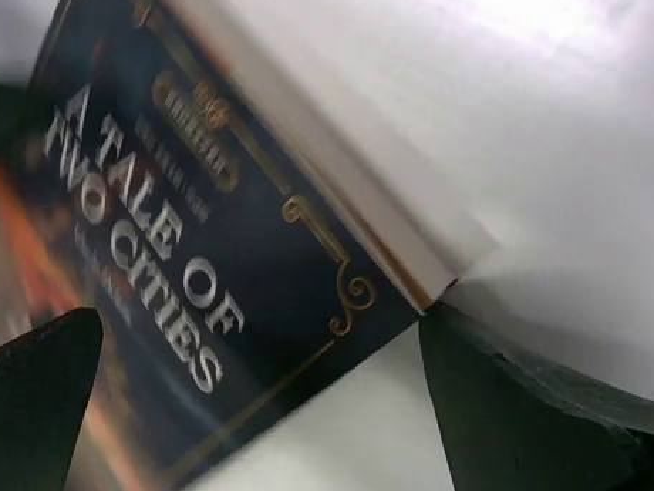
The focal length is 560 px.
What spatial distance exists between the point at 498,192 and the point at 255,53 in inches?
3.07

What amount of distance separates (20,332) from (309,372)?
0.144 m

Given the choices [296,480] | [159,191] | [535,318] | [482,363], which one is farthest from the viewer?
[296,480]

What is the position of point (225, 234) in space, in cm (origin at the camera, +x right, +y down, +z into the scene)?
(-2.8, -0.3, 15.3)

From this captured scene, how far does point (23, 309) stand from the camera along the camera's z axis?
0.718 feet

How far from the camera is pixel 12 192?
20.5 centimetres

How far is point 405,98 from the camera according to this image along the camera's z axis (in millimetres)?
139

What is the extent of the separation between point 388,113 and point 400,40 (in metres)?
0.017

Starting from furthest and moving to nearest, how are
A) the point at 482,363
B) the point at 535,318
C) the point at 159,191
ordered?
the point at 159,191, the point at 535,318, the point at 482,363

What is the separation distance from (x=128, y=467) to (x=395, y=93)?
16.3 centimetres

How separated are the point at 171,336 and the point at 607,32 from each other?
13.8 centimetres

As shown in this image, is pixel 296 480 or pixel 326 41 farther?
pixel 296 480

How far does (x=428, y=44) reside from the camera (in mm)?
133

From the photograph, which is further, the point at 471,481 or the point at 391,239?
the point at 391,239

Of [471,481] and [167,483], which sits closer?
[471,481]

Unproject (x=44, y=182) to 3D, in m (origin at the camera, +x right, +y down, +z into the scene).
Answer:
(-0.100, -0.022, 0.192)

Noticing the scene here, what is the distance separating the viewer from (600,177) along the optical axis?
12.1cm

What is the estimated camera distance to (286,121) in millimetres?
143

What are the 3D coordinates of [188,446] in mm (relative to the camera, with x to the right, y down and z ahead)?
(-46, 66, 181)

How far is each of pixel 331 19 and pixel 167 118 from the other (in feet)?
0.172

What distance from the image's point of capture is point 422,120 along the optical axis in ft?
0.454

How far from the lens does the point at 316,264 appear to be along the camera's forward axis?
14.0cm

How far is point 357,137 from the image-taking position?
0.149 metres
